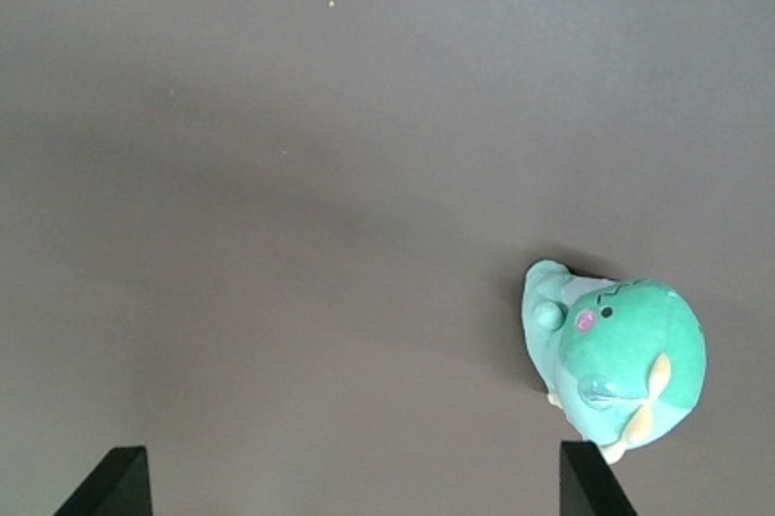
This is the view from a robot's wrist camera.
**Question:** From the tips of the fingers, how far forward along the approach axis is the green plush dinosaur near <621, 356>?
a) 0.30 meters b) 0.14 meters
**Answer:** a)

**Question:** Which direction and how far sideways to align the fingertips with the green plush dinosaur near <621, 356>?
a) left 0.16 meters b) right 0.16 meters
**Answer:** b)

